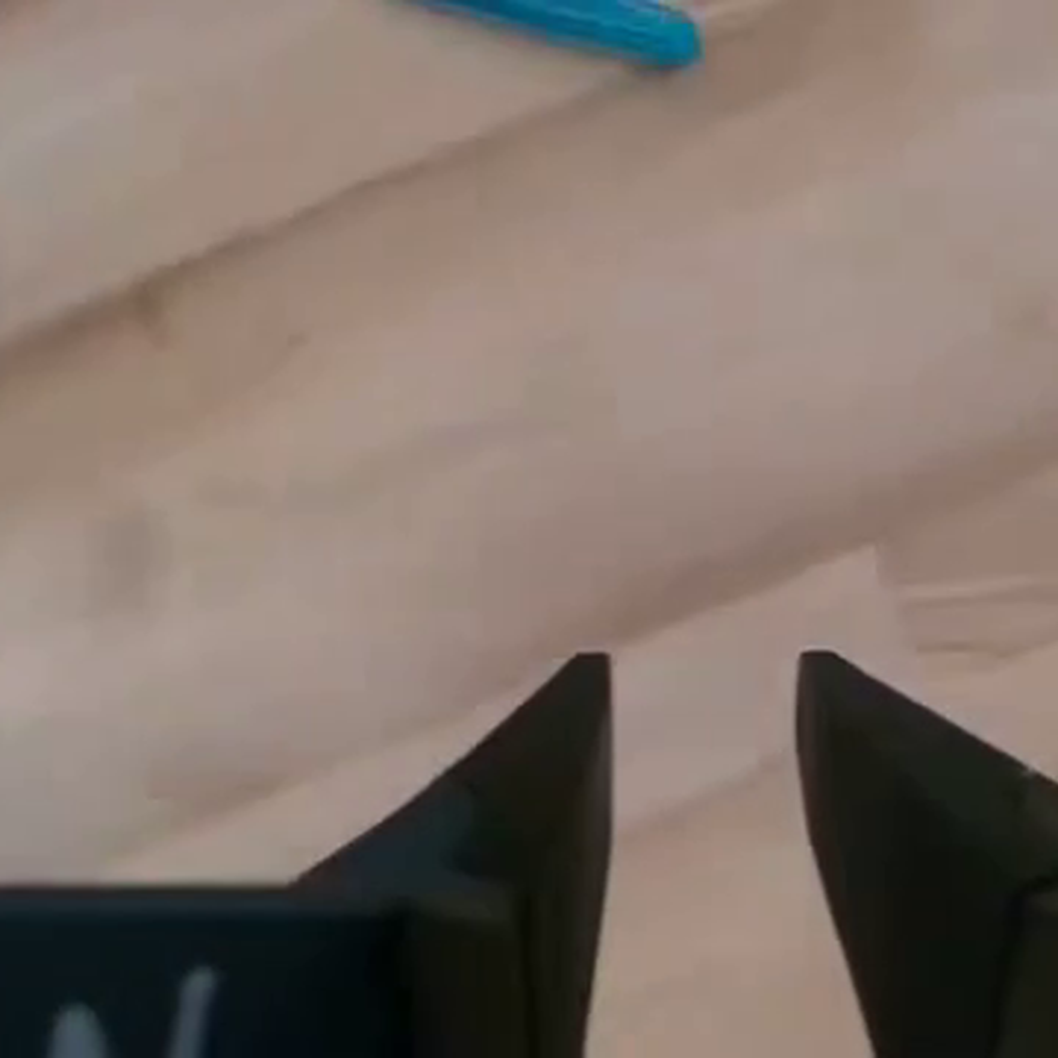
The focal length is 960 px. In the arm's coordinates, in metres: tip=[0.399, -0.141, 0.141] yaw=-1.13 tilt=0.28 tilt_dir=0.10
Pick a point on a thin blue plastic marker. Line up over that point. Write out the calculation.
Thin blue plastic marker: at (648, 45)
Where the gripper would land: (610, 563)
Gap right in the picture ≈ 0.009 m
Gap up in the picture ≈ 0.133 m
Picture right, in the arm's axes = (cos(yaw), sin(yaw)) = (cos(-1.13), sin(-1.13)) = (0.427, -0.904)
Picture up, in the arm's axes = (-sin(yaw), cos(yaw)) = (0.904, 0.427)
Move = gap right × picture right + gap up × picture up = 0.009 × (0.427, -0.904) + 0.133 × (0.904, 0.427) = (0.124, 0.049) m
New position = tip + move = (0.399, -0.141) + (0.124, 0.049) = (0.523, -0.092) m
Distance to move = √(0.124² + 0.049²) = 0.133 m
Lined up to begin with (within 0.02 m)? 0.133 ≥ 0.02, so no
